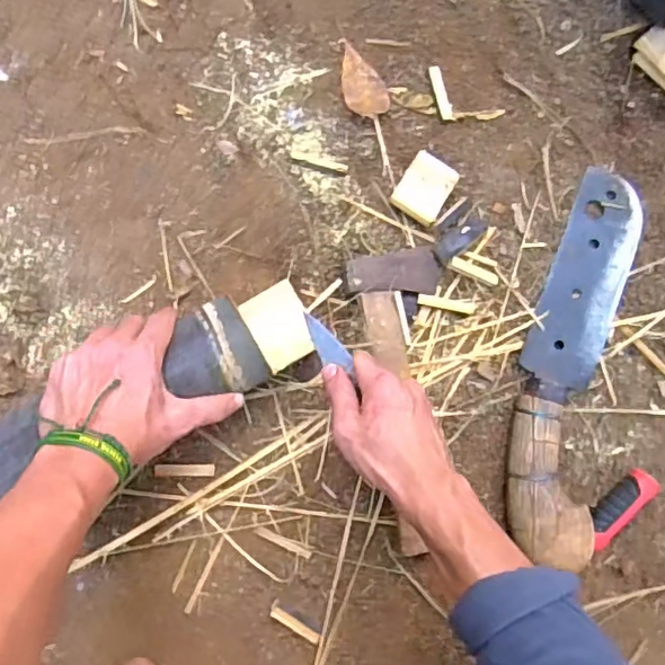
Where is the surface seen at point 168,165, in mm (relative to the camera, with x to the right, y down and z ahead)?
(-150, -153, 576)

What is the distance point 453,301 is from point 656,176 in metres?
0.247

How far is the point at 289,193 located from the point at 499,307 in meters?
0.228

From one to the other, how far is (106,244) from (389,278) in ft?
0.844

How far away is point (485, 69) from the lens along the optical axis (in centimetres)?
62.1

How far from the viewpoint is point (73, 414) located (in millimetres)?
440

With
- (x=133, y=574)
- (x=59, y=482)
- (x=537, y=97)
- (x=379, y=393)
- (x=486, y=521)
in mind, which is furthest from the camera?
(x=537, y=97)

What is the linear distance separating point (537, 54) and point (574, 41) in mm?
39

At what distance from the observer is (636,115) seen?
63.4 centimetres

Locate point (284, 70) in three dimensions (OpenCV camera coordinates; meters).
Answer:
(-0.045, -0.248, 0.595)

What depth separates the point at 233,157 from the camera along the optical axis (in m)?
0.584

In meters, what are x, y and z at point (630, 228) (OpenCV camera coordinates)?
(0.289, -0.101, 0.609)

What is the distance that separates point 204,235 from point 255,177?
2.82 inches

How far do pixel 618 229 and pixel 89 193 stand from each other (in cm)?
49.6

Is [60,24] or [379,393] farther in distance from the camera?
[60,24]

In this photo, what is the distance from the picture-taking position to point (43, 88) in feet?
1.817

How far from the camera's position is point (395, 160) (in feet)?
1.974

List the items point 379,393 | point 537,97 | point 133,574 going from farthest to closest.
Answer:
point 537,97 → point 133,574 → point 379,393

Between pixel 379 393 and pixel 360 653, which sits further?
pixel 360 653

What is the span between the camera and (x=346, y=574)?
573 millimetres

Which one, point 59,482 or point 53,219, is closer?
point 59,482

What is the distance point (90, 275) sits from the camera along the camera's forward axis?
562mm

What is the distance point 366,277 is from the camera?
569 millimetres
